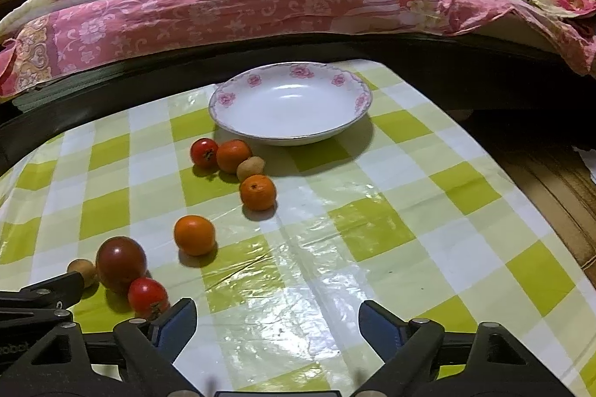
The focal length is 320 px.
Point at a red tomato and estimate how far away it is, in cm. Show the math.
Position in the image: (205, 152)
Endpoints: (204, 138), (204, 168)
Span in pixels = 168 − 138 = 30 px
Real span ≈ 3.0 cm
Distance = focal length × real span ÷ span in pixels = 320 × 3.0 ÷ 30 = 32.0 cm
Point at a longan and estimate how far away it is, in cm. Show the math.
Position in the image: (250, 169)
Endpoints: (236, 172), (265, 162)
Span in pixels = √((265 − 236)² + (172 − 162)²) = 31 px
Real span ≈ 2.7 cm
Distance = focal length × real span ÷ span in pixels = 320 × 2.7 ÷ 31 = 27.9 cm
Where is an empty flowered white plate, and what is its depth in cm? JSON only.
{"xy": [231, 100], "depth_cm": 37.1}
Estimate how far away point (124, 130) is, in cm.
38.2
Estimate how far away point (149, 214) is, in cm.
28.3
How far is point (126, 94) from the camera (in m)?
0.403
